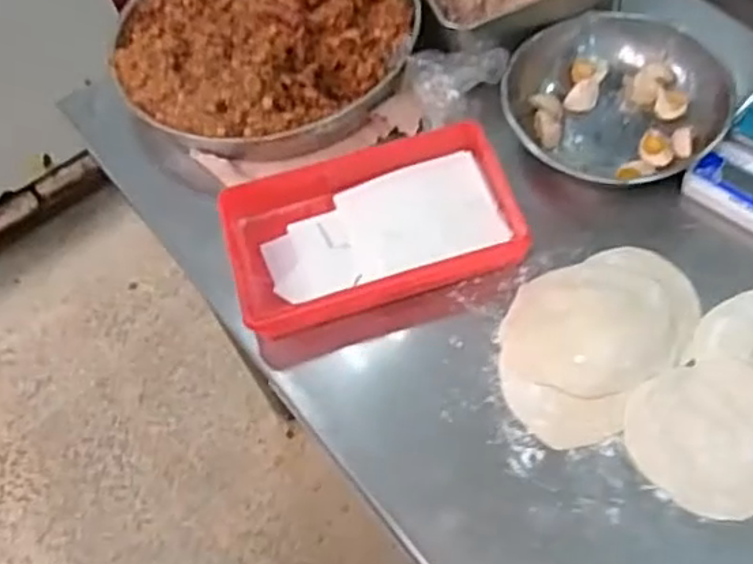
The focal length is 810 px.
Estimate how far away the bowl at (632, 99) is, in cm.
90.2
